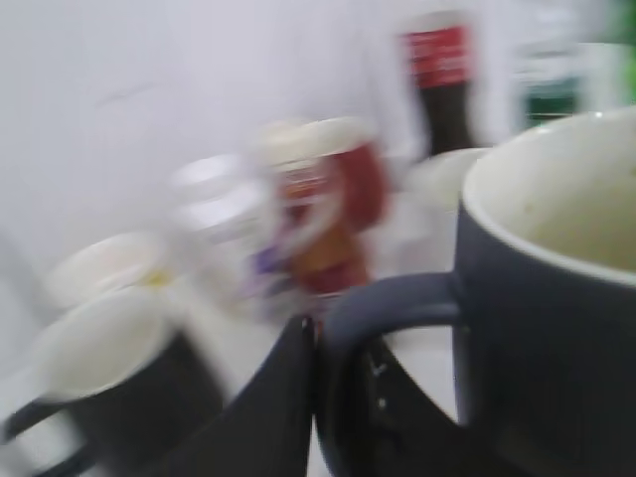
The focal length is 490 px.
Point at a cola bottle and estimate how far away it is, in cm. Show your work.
Pixel: (435, 35)
Edge pixels: (416, 86), (469, 76)
Span in pixels = √((469 − 416)² + (86 − 76)²) = 54 px
Real span ≈ 4.3 cm
Distance from the camera = focal length × real span / span in pixels = 490 × 4.3 / 54 = 39.0 cm
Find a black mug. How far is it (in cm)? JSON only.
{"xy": [538, 297], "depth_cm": 7.2}
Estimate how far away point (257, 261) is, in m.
0.35
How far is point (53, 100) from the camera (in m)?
0.35
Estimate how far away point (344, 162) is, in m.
0.41
